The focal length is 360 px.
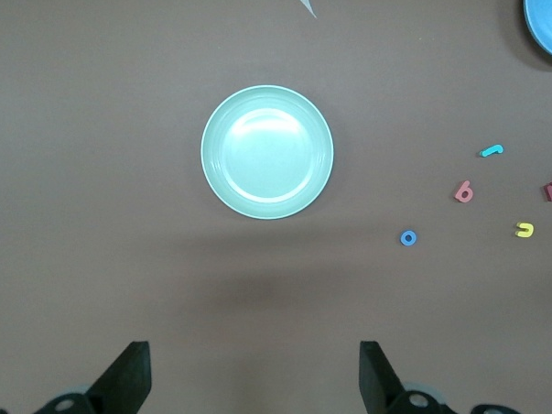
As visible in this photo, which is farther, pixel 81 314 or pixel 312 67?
pixel 81 314

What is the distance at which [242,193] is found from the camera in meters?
0.55

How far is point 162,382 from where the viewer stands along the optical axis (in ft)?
1.99

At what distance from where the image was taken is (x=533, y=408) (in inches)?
24.46

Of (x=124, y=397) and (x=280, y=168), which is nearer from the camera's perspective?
(x=124, y=397)

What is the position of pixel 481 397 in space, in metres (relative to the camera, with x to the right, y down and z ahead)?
(0.367, 0.339, 0.617)

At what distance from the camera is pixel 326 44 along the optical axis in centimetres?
52.9

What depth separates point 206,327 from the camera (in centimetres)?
59.3

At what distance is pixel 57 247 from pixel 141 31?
0.36 metres

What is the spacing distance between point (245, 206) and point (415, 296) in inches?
12.61

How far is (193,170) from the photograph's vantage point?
554mm

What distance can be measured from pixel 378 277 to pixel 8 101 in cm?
63.7

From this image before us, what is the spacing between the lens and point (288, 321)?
0.59 meters

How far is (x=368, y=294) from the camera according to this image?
0.59m

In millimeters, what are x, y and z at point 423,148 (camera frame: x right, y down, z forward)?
(230, -91, 553)

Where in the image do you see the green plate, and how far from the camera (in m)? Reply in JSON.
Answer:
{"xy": [267, 153], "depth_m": 0.544}

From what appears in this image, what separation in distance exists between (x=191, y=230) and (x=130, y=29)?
0.31m

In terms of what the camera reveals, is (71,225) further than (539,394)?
No
